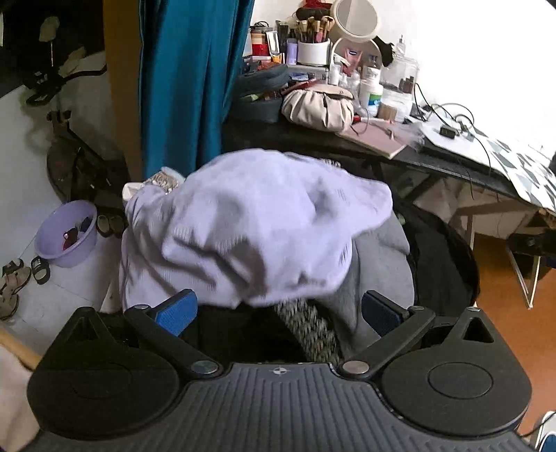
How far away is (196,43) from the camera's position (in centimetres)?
45.8

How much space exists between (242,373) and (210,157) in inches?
29.05

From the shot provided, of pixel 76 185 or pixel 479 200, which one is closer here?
pixel 479 200

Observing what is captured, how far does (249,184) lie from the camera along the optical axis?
305 mm

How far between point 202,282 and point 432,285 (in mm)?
415

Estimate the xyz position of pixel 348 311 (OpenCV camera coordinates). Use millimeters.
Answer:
(88, 104, 325)

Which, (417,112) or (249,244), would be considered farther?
(417,112)

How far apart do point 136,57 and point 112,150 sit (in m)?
1.336

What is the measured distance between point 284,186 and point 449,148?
0.678m

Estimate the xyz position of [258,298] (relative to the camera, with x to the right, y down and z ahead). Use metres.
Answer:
(-0.027, 0.075, 0.292)

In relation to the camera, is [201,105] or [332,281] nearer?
[332,281]

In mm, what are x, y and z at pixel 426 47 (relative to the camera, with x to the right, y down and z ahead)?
(675, -863, 833)

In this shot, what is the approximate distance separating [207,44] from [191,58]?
0.051 m

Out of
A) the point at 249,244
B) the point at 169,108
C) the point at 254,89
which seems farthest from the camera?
the point at 254,89

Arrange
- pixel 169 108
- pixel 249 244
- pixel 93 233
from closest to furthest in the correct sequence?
pixel 249 244, pixel 169 108, pixel 93 233

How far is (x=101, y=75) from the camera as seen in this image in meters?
1.115

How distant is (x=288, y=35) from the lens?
31.66 inches

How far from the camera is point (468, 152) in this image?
0.684 meters

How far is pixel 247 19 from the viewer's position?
52.0cm

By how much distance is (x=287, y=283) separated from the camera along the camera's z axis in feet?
0.945

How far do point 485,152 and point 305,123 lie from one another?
688 millimetres

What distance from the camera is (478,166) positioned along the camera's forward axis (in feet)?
2.163

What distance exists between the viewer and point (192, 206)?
289 millimetres
